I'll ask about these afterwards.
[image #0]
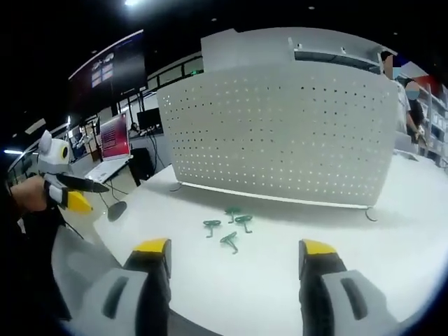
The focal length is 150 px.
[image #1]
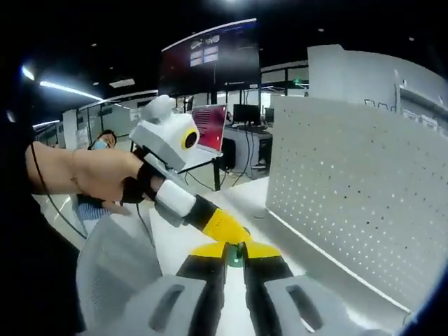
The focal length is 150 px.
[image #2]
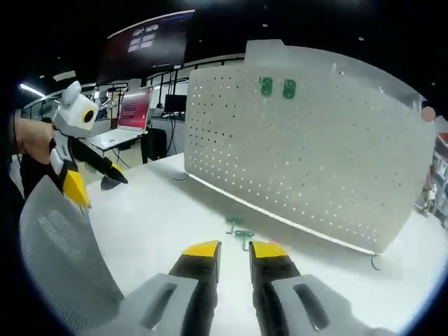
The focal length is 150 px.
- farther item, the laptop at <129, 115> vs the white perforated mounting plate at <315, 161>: the laptop
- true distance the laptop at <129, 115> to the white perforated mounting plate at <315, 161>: 89.7 centimeters
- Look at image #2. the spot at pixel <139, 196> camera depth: 37.1 centimeters
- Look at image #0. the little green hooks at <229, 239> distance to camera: 31.6 centimeters
